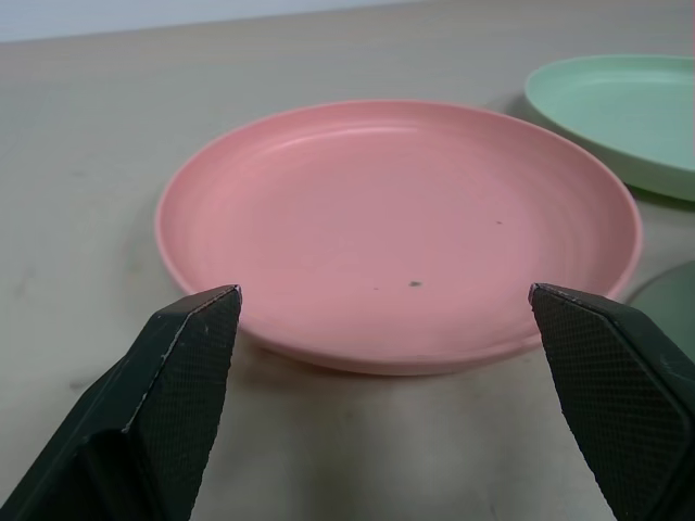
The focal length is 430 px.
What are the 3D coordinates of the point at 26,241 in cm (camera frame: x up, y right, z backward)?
(1.0, -14.8, -19.4)

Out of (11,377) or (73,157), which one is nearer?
(11,377)

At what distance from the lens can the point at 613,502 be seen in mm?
72

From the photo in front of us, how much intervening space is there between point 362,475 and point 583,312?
0.237 ft

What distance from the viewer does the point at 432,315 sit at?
0.153 meters

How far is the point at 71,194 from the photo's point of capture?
0.735ft

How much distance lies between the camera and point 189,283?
5.78 inches

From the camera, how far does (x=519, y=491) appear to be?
11.1cm

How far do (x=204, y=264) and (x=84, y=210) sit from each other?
0.094m

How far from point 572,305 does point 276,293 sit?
0.103 m

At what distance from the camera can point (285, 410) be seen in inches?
5.10

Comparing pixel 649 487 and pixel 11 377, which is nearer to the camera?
pixel 649 487

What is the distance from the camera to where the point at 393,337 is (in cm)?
14.5

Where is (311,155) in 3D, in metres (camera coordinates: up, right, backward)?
(0.060, -0.021, -0.240)

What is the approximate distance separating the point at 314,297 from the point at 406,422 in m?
0.056

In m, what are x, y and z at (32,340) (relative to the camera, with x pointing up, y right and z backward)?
(-0.028, -0.112, -0.150)

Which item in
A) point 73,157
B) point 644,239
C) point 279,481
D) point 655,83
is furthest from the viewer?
point 655,83

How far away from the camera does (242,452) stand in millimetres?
120

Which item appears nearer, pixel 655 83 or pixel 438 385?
pixel 438 385

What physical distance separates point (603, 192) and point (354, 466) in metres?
0.154

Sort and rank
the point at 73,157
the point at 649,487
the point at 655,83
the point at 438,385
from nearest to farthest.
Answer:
the point at 649,487
the point at 438,385
the point at 73,157
the point at 655,83

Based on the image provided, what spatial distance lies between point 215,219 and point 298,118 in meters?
0.087

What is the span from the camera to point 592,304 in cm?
8.1
